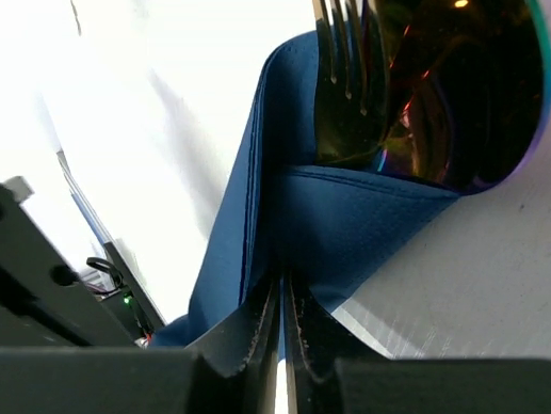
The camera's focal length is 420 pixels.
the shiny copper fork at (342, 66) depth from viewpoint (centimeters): 10.7
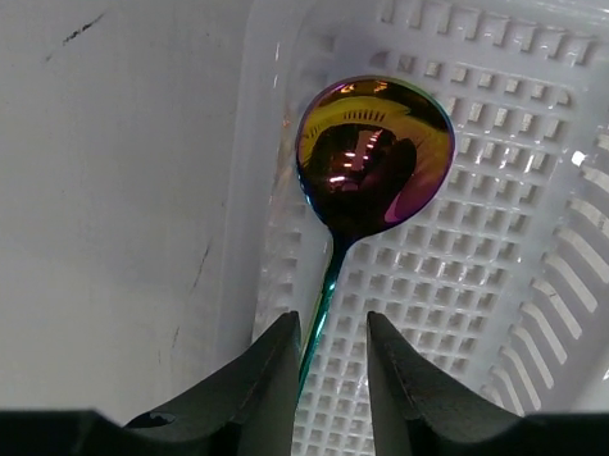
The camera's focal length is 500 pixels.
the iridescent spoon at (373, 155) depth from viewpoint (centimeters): 11.8
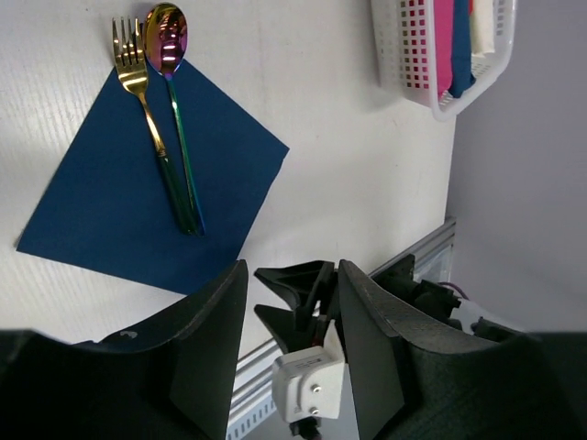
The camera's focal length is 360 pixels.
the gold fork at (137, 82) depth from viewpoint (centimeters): 29.1
